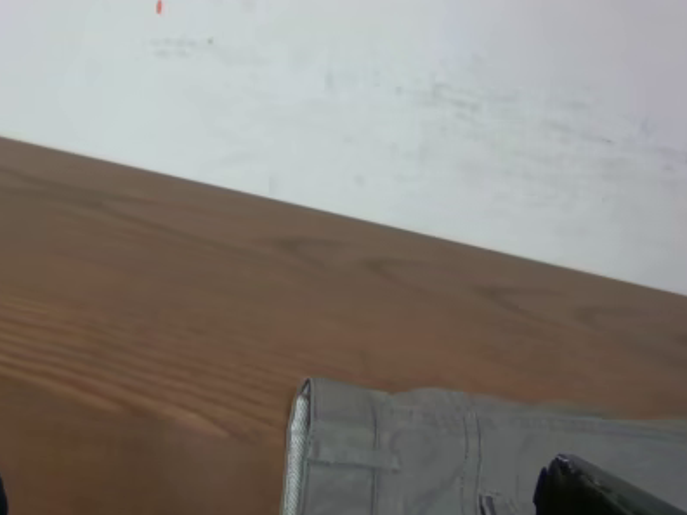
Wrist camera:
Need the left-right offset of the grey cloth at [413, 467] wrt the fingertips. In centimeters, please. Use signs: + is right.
8.1

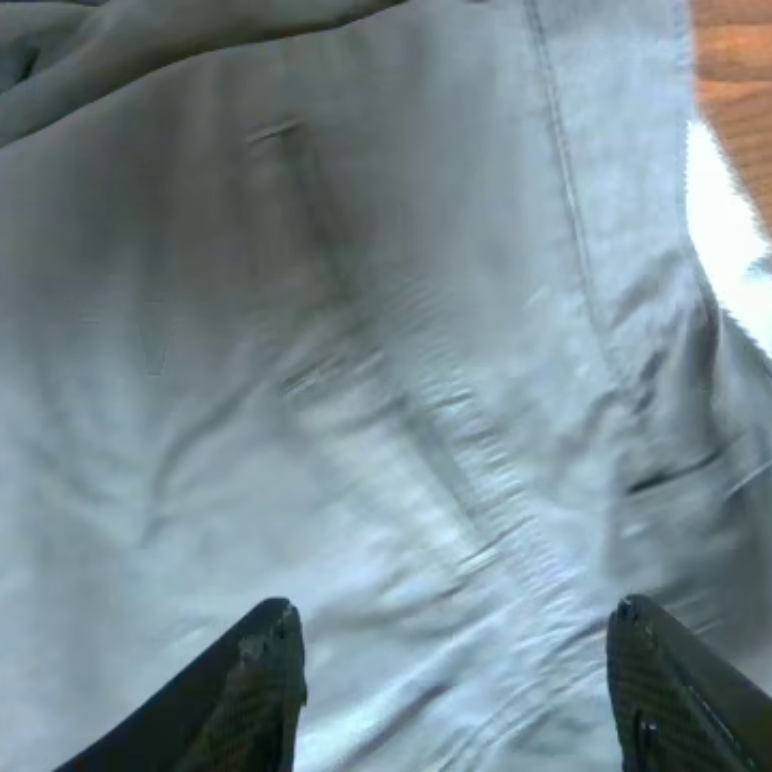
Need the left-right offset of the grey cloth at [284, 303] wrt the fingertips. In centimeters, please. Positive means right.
-5.4

